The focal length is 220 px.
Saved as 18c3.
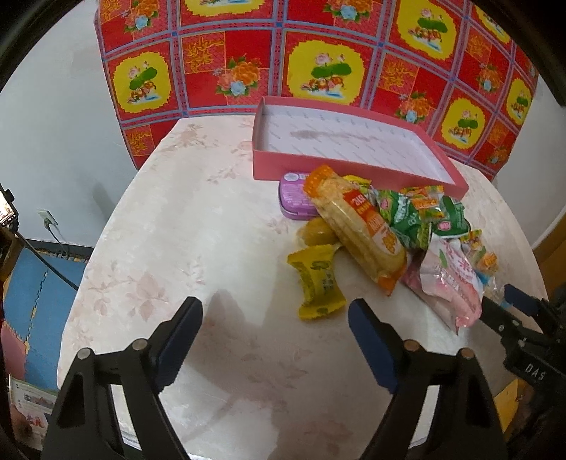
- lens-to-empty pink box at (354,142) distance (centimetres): 26.9
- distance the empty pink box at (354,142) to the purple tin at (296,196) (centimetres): 17.1
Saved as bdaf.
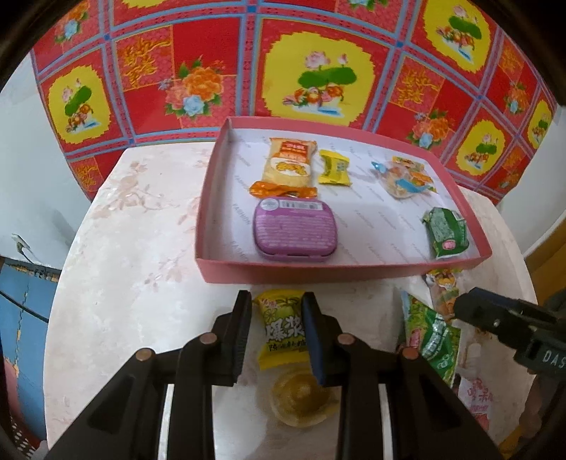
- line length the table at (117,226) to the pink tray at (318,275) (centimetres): 16.4
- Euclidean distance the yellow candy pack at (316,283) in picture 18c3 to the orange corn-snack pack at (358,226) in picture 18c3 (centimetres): 4.6
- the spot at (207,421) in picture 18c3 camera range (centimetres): 8.9
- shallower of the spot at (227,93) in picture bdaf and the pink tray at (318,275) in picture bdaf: pink tray at (318,275) in picture bdaf
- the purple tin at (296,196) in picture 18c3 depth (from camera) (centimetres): 17.3
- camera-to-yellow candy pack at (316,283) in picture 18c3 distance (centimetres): 12.8
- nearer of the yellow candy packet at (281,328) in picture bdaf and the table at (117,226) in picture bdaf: yellow candy packet
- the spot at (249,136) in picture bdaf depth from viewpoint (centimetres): 21.9
